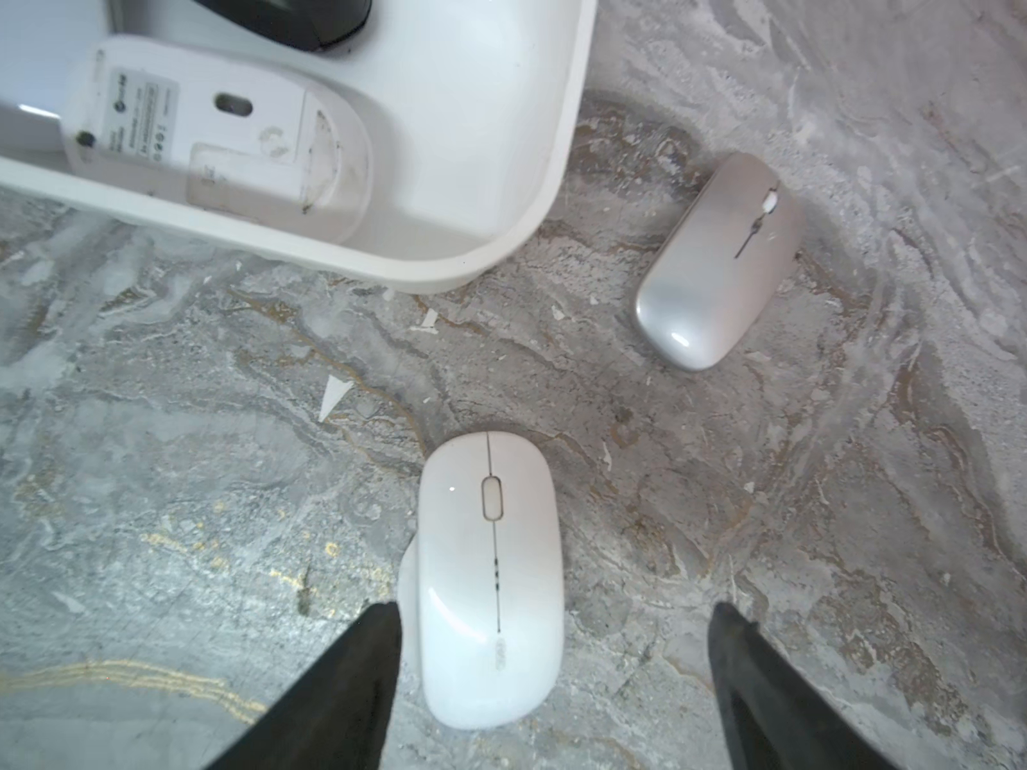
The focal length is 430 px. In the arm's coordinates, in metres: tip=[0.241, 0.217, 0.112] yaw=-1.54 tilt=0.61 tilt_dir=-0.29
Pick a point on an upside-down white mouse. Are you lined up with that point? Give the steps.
Upside-down white mouse: pixel (217, 133)
Where the gripper would land if it went straight down: (514, 539)
Gap right in the picture ≈ -0.106 m
Gap up in the picture ≈ 0.134 m
Picture right, in the arm's axes = (cos(yaw), sin(yaw)) = (cos(-1.54), sin(-1.54)) = (0.031, -1.000)
Picture up, in the arm's axes = (-sin(yaw), cos(yaw)) = (1.000, 0.031)
Move = gap right · picture right + gap up · picture up = -0.106 · (0.031, -1.000) + 0.134 · (1.000, 0.031) = (0.131, 0.110) m
Goal = tip + move = (0.241, 0.217) + (0.131, 0.110) = (0.372, 0.327) m
Length of the move = √(0.131² + 0.110²) = 0.171 m
Lined up (within 0.02 m)? 0.171 ≥ 0.02, so no
